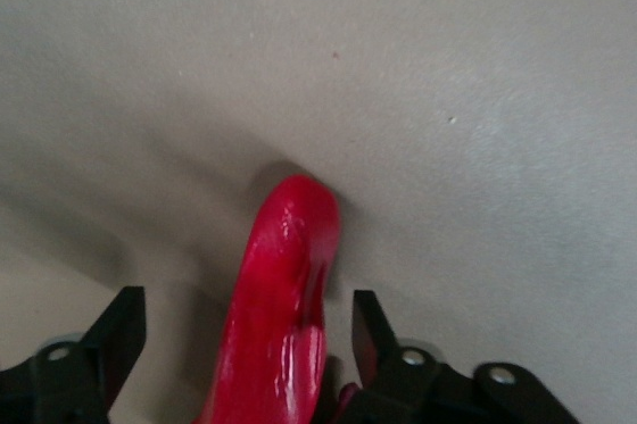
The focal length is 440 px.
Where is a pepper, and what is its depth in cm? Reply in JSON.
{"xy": [271, 356], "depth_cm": 13.2}
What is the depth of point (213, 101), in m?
0.149
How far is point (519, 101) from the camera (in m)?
0.145
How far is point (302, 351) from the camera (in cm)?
13.5
